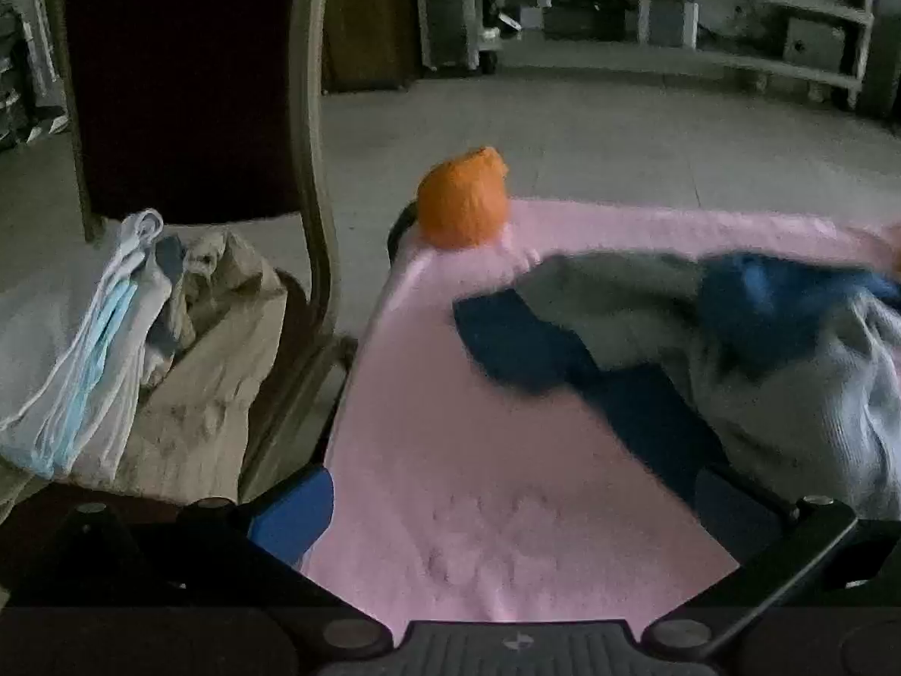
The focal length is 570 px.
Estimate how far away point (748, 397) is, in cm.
31.4
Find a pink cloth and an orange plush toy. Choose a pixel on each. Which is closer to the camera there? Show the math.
Pink cloth: at (479, 503), depth ≈ 36.9 cm
Orange plush toy: at (463, 195), depth ≈ 53.7 cm
Comparison: 36.9 < 53.7
Closer: pink cloth
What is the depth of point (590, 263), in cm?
47.3
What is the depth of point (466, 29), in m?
2.033
